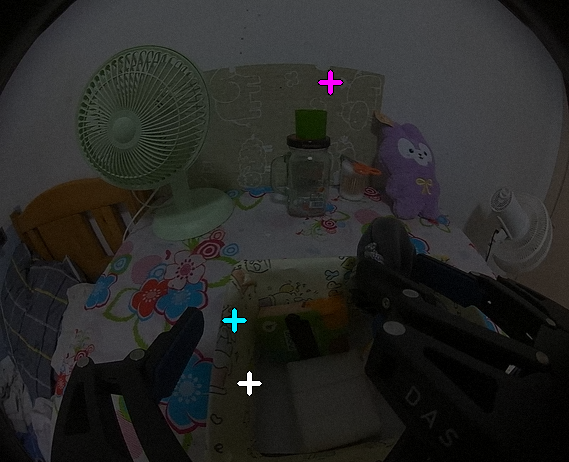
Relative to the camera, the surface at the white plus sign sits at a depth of 5.3 inches.
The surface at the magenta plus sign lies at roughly 13.7 inches from the camera.
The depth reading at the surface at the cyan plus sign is 5.2 inches.
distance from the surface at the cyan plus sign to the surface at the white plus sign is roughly 2.0 inches
